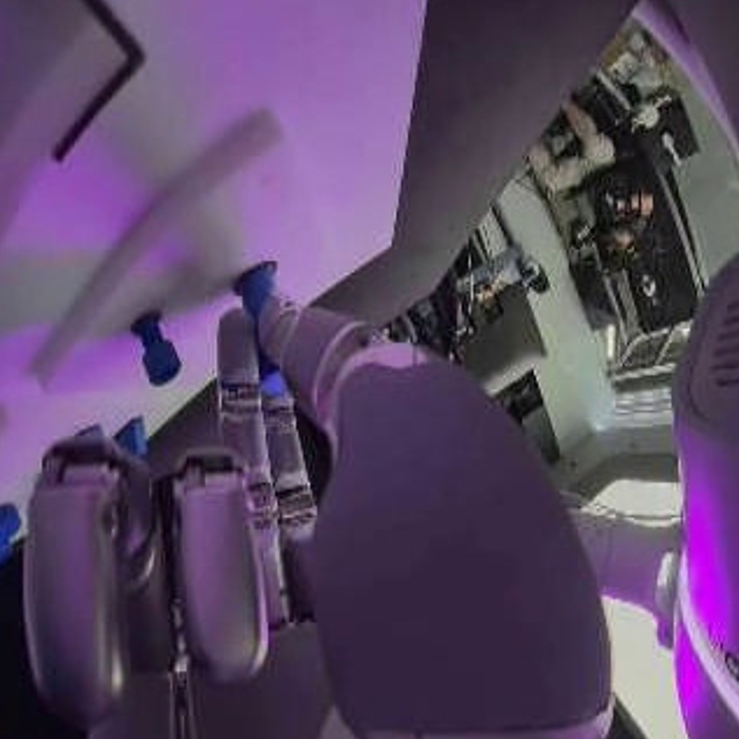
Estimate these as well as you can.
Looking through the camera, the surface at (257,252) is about 12 cm away.
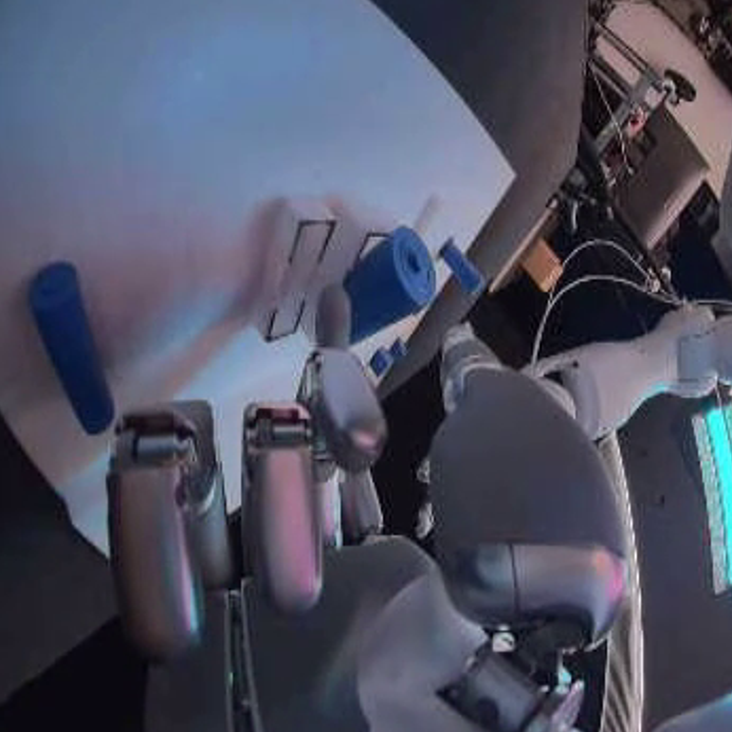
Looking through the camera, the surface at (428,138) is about 13 cm away.
